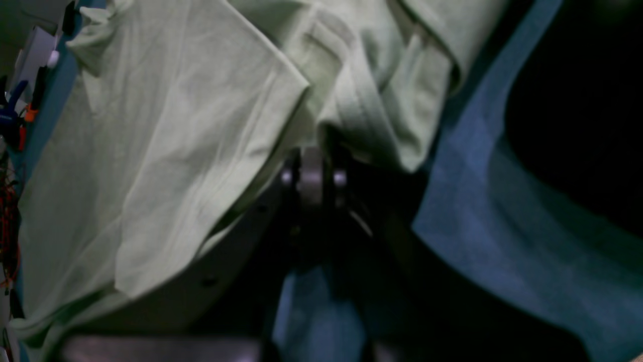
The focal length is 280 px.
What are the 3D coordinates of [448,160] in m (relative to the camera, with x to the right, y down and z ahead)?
(0.045, -0.007, 0.098)

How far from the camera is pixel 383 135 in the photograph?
0.10 metres

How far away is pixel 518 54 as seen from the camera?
0.09 metres

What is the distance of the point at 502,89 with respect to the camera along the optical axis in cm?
9.1

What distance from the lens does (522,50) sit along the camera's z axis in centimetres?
8.9

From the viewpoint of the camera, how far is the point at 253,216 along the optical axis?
0.08 m

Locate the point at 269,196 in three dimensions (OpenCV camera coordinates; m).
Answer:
(-0.017, 0.005, 0.088)

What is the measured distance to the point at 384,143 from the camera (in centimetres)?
9.6

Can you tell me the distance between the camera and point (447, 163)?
0.321ft

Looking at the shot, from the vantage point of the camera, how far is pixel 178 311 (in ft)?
0.16

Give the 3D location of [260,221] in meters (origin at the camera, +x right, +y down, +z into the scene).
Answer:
(-0.017, 0.011, 0.077)

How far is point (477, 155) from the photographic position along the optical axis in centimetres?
10.0
